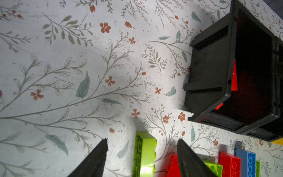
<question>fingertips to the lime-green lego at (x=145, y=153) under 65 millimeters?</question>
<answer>yes</answer>
